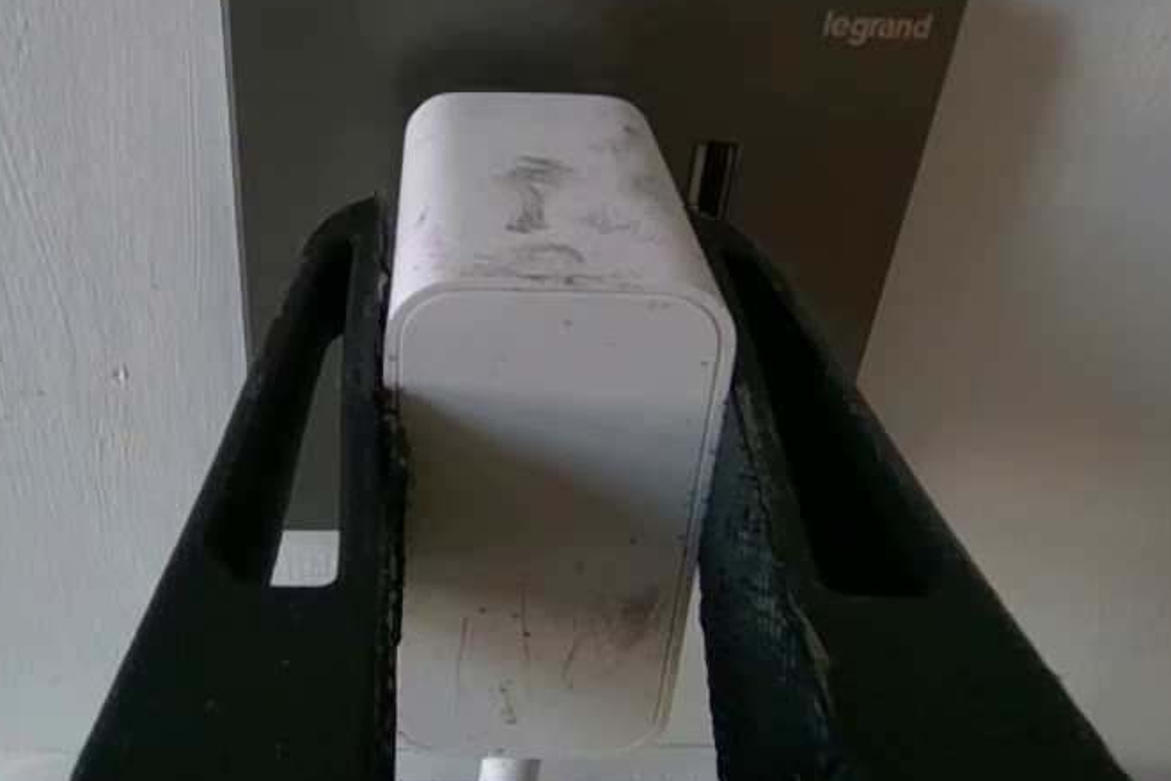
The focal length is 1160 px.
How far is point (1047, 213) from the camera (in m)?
0.165
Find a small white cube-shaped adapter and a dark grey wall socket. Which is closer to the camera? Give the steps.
Small white cube-shaped adapter: at (561, 318), depth ≈ 9.7 cm
Dark grey wall socket: at (774, 57), depth ≈ 14.0 cm
Compare the depths: 9.7 < 14.0
Closer: small white cube-shaped adapter
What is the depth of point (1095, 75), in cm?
15.5
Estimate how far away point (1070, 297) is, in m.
0.172
